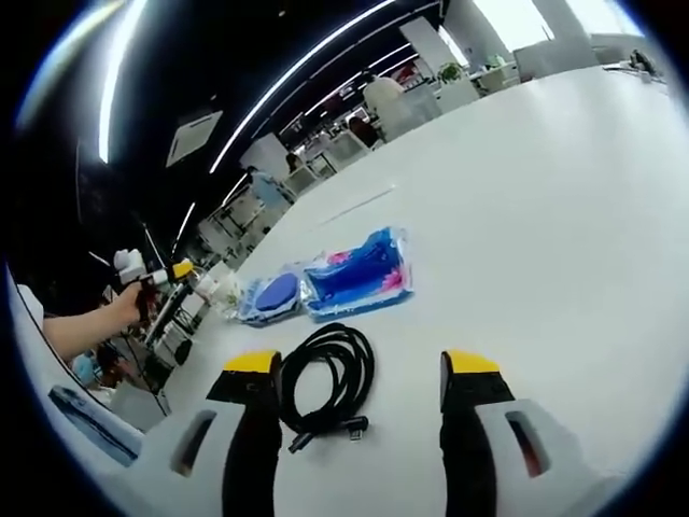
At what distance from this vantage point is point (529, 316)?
0.111m

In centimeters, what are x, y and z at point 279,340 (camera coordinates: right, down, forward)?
(-10.2, 11.9, 27.2)

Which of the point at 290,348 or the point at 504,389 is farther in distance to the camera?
the point at 290,348

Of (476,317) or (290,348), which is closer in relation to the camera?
(476,317)

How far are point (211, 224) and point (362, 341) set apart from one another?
18.172 ft

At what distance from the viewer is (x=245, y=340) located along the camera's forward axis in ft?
1.093

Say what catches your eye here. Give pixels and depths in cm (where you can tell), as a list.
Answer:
- black cable (328, 382)
- bench (537, 194): 17.3 cm
- blue packet (355, 275): 25.1 cm

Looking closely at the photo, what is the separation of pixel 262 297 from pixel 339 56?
5.983 metres

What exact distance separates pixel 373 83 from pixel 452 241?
8.921ft

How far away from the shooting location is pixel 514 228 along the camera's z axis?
0.169 metres

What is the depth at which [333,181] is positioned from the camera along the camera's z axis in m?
0.971

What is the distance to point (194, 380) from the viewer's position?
1.117 ft

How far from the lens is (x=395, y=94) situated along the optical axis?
2.133 metres

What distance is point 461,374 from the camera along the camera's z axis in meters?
0.076

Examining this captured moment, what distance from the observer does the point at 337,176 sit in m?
1.029

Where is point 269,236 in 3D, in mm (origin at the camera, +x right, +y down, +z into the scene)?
(-379, -66, 940)

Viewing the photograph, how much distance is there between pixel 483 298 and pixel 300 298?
218mm

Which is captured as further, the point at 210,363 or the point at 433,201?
the point at 210,363
